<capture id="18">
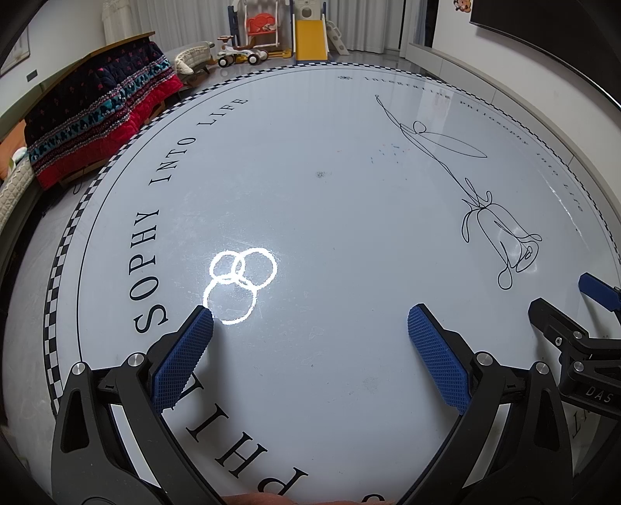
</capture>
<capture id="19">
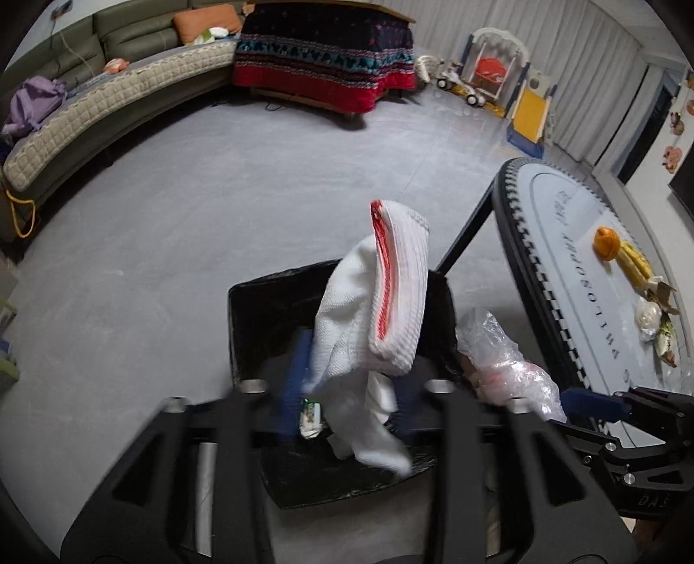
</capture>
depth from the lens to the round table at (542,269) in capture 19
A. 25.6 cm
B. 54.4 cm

A.

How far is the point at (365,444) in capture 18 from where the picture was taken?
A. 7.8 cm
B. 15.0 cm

A.

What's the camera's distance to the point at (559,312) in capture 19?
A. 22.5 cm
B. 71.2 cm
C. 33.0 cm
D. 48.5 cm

A.

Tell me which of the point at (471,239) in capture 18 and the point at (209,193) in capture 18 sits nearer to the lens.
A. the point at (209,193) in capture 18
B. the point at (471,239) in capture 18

B.

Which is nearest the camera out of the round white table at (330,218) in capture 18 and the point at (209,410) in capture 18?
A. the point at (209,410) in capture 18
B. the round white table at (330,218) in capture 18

A.

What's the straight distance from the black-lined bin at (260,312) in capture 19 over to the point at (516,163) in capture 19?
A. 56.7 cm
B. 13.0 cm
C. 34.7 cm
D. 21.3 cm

A.

